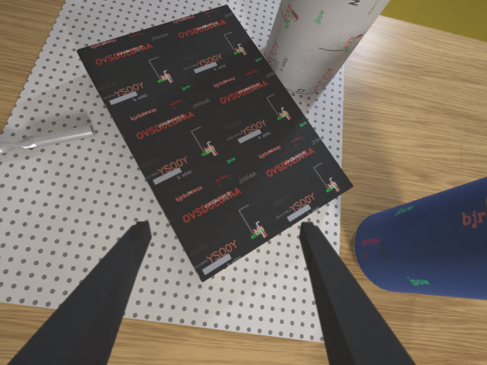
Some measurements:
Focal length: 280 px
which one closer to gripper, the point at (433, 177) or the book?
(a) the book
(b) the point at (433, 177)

(a) the book

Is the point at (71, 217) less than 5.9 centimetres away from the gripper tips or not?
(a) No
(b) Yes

(a) No

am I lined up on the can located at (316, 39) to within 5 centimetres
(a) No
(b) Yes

(a) No

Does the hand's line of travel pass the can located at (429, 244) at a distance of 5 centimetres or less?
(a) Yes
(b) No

(b) No

